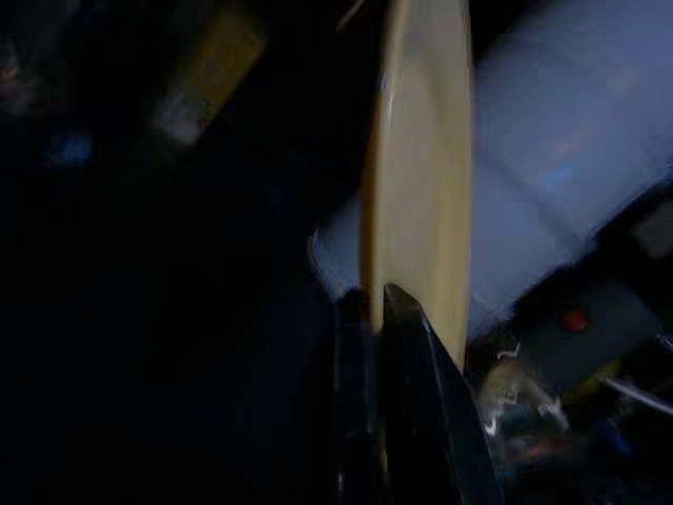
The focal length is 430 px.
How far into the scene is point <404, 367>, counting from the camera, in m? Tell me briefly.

Looks like 0.07 meters.

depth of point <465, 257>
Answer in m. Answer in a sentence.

It's about 0.24 meters away.

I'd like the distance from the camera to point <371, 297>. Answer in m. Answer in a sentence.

The depth is 0.09 meters.

